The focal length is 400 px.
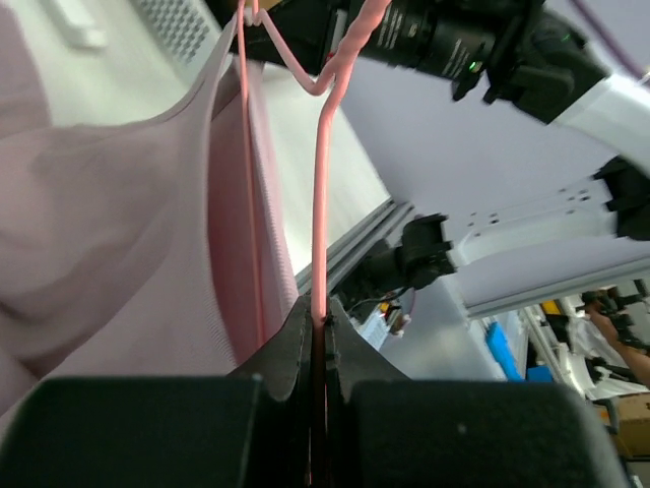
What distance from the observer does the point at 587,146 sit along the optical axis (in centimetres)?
70.9

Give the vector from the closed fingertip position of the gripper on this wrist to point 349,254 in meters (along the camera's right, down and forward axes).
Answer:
(0.039, -0.008, 0.485)

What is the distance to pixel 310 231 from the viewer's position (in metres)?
0.577

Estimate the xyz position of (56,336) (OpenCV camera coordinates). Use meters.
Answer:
(-0.183, 0.060, 0.265)

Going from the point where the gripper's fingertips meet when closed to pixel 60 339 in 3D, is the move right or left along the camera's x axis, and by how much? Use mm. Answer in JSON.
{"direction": "left", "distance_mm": 178}

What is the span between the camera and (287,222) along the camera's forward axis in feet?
1.783

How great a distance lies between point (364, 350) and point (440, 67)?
0.964 ft

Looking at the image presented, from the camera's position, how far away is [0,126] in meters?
0.304

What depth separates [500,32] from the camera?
0.297 meters

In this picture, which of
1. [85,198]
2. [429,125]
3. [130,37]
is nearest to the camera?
[85,198]

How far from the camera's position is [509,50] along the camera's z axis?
0.988 feet

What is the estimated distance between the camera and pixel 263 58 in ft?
1.042

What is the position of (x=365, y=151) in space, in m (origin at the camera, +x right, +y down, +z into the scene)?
(0.081, -0.200, 0.829)

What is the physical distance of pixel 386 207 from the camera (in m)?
0.823

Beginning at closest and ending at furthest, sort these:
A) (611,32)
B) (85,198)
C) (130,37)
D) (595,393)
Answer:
(85,198), (130,37), (611,32), (595,393)

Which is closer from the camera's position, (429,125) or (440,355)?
(440,355)

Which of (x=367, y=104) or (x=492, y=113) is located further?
(x=367, y=104)

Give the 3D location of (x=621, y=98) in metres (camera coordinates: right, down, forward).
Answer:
(0.247, -0.125, 0.328)

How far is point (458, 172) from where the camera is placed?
2.720 feet

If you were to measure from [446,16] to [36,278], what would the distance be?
1.133 ft

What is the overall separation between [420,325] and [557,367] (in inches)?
36.01

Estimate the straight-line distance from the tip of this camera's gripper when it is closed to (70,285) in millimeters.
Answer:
215

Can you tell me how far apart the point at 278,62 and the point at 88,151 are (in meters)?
0.165

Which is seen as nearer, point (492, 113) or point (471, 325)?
point (492, 113)

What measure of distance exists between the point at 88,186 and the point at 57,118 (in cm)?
10.3

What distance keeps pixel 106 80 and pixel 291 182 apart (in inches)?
10.36

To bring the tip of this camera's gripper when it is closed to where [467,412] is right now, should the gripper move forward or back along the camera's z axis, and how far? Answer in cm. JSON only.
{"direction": "back", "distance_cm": 11.7}
